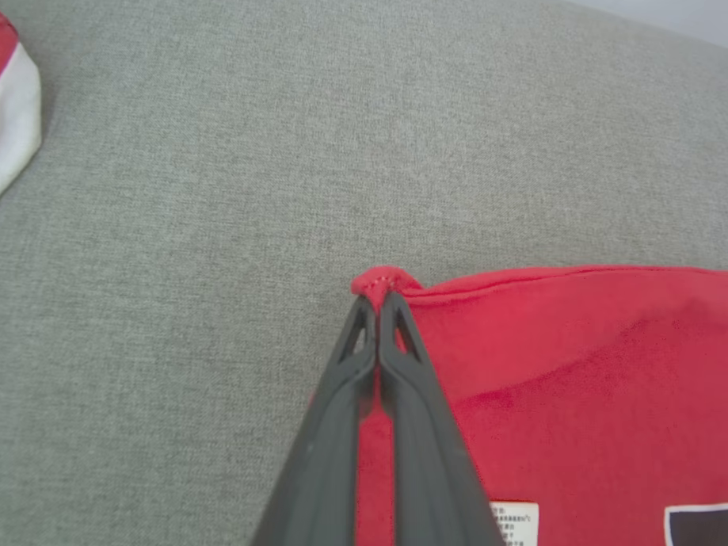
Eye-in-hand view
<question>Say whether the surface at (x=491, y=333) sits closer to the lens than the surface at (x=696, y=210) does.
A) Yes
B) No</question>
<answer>A)</answer>
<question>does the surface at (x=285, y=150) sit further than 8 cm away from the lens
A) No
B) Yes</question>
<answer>B)</answer>
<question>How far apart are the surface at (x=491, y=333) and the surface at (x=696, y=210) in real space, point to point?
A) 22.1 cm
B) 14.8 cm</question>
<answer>B)</answer>
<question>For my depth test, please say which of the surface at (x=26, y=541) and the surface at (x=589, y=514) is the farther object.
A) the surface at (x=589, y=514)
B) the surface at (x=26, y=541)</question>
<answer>A)</answer>
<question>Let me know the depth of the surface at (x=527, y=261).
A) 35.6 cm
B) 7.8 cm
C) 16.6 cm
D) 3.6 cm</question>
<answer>C)</answer>
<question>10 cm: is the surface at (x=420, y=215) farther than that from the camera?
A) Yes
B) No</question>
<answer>A)</answer>
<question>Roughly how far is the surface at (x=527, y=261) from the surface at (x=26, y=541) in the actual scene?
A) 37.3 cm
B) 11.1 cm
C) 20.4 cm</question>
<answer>C)</answer>
